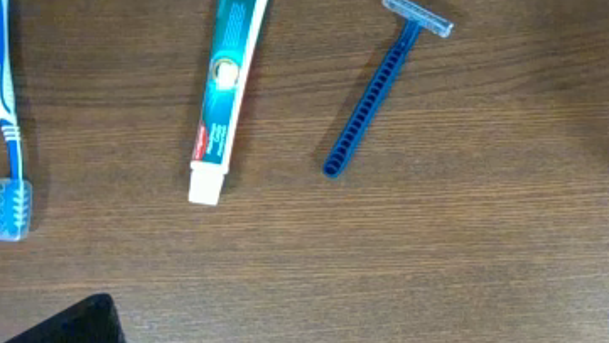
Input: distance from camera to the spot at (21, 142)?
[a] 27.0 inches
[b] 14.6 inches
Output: b
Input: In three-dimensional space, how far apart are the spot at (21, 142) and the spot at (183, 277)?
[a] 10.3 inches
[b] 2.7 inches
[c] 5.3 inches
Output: c
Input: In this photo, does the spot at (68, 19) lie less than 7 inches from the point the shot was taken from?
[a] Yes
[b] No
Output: b
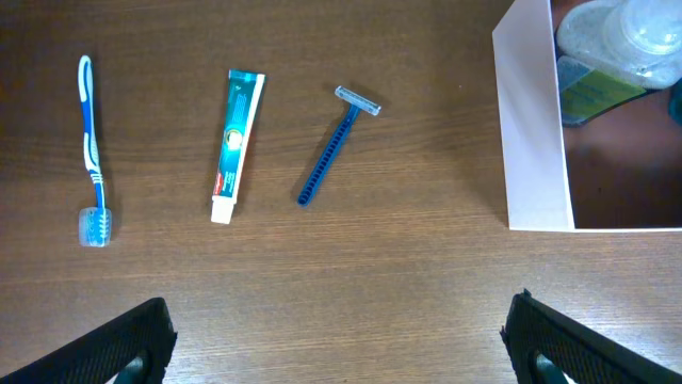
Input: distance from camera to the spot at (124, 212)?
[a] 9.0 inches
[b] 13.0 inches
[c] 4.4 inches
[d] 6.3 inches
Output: b
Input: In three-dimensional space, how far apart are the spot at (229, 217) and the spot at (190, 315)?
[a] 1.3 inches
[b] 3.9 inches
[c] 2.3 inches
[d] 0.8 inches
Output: b
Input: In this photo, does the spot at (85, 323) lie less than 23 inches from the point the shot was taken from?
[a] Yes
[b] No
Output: a
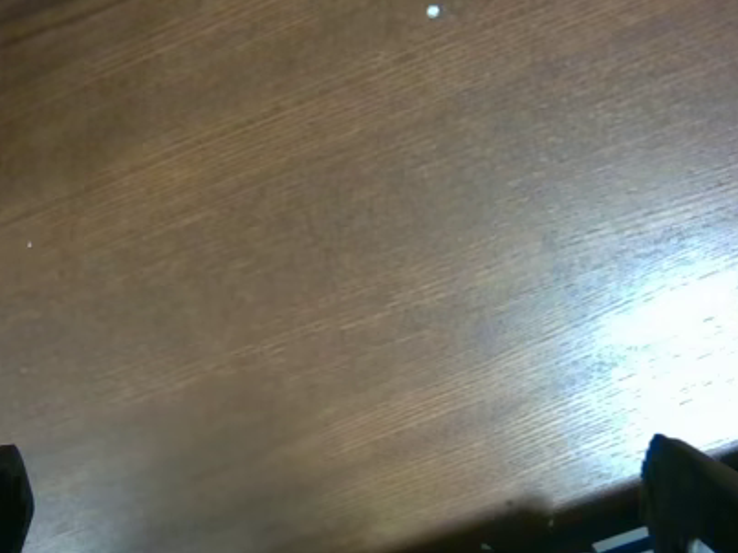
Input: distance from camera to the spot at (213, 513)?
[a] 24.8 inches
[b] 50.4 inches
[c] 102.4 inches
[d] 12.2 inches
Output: d
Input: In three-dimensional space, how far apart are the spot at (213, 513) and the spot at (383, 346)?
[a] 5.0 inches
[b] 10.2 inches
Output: a
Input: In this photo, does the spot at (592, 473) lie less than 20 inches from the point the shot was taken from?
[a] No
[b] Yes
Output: b
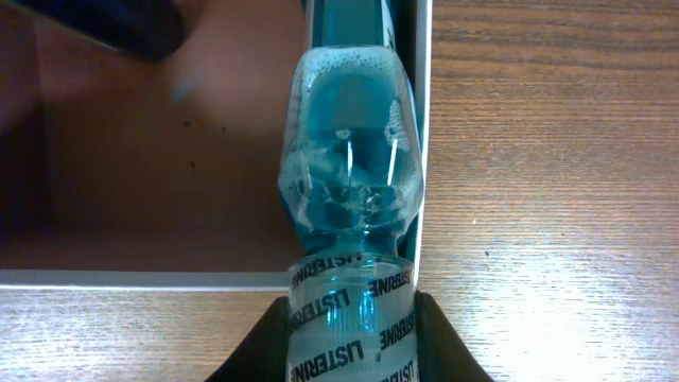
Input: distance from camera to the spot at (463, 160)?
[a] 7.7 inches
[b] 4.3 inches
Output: a
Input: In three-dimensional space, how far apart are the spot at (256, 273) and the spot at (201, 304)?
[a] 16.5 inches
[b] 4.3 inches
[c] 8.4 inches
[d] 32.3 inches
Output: b
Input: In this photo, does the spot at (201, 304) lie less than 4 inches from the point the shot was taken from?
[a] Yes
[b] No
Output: b
